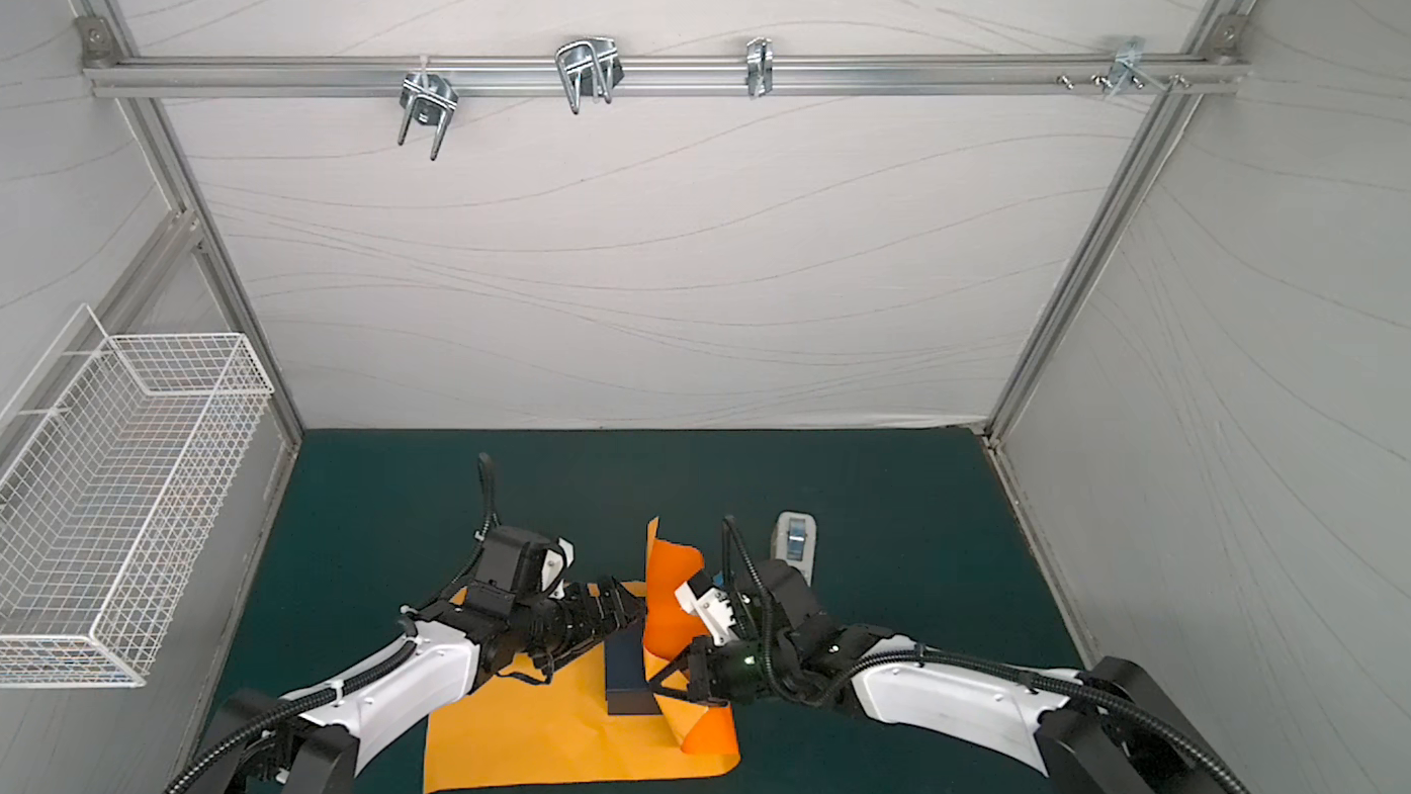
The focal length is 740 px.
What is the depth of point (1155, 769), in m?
0.485
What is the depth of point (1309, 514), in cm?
71.9
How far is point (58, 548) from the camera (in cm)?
69.4
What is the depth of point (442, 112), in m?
0.808
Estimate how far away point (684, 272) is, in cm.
104.9
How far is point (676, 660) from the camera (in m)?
0.826
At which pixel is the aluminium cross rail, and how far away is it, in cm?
(106, 75), 79.1 cm
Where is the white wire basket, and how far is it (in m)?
(58, 552), 0.693 m
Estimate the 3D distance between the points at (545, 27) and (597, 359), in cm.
45.3
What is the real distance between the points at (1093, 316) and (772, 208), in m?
0.494
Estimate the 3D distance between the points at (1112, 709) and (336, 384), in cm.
111.0
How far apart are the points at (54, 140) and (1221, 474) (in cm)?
129.6
